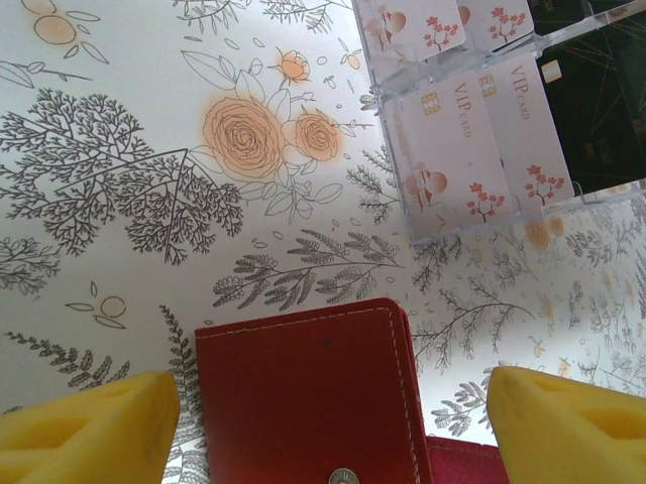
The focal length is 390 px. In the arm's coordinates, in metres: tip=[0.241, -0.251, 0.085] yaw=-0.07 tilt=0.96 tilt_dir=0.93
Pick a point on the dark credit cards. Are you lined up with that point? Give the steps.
Dark credit cards: pixel (596, 112)
Where the gripper would land if it went straight down: (253, 382)
Offset right in the picture ≈ 0.167 m
Offset up in the picture ≈ 0.135 m
Picture right, in the arm's axes = (cos(yaw), sin(yaw)) = (cos(-0.07), sin(-0.07)) = (0.998, -0.070)
Picture up, in the arm's axes = (-sin(yaw), cos(yaw)) = (0.070, 0.998)
Move = offset right × picture right + offset up × picture up = 0.167 × (0.998, -0.070) + 0.135 × (0.070, 0.998) = (0.176, 0.123) m
Target = tip + move = (0.241, -0.251) + (0.176, 0.123) = (0.417, -0.128) m
Distance to move = √(0.176² + 0.123²) = 0.215 m
Lined up (within 0.02 m)? 0.215 ≥ 0.02, so no
